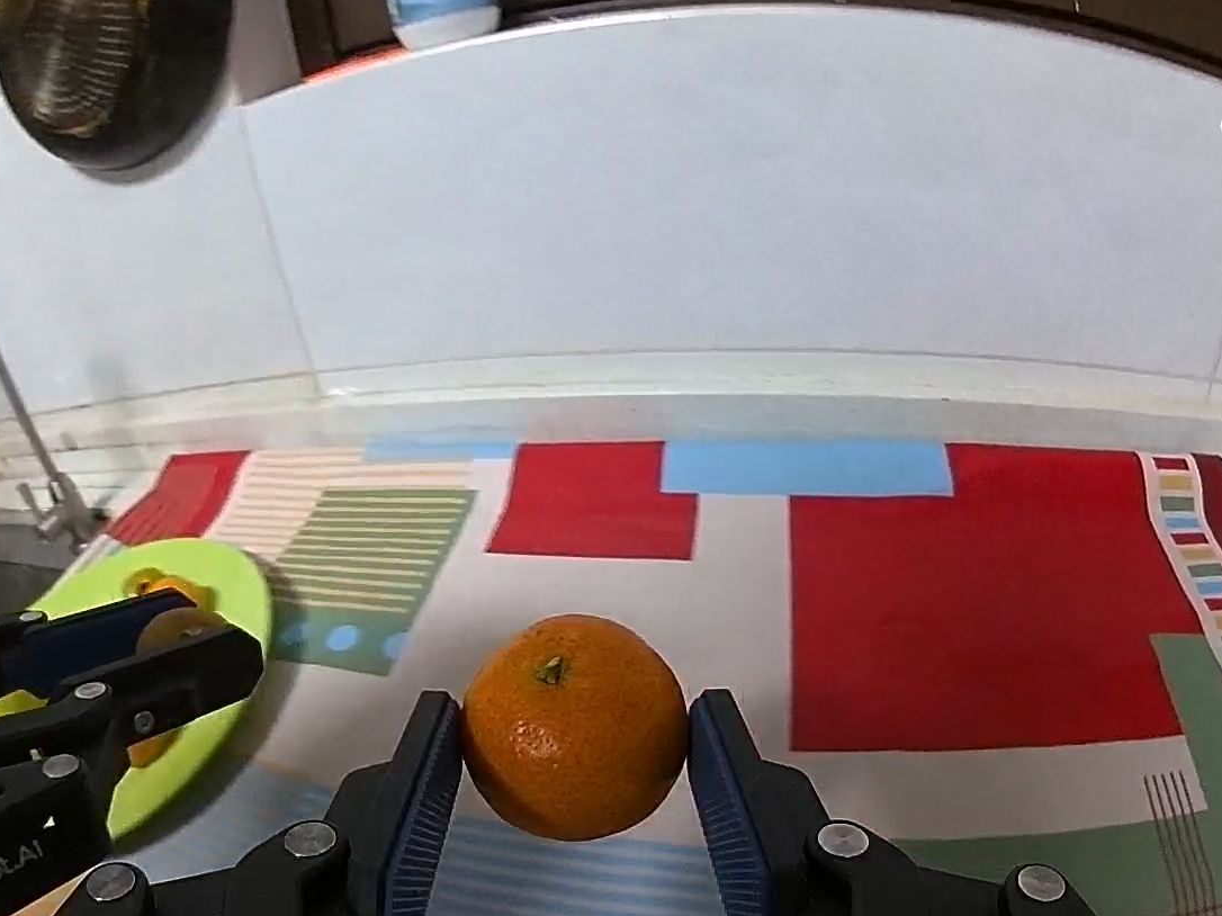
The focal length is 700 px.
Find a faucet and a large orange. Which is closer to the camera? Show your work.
Faucet: at (66, 515), depth ~ 44.2 cm
Large orange: at (573, 714), depth ~ 10.7 cm
Compare the depths: 10.7 < 44.2
Closer to the camera: large orange
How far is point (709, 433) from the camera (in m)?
0.383
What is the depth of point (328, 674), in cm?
30.0
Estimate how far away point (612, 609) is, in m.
0.313
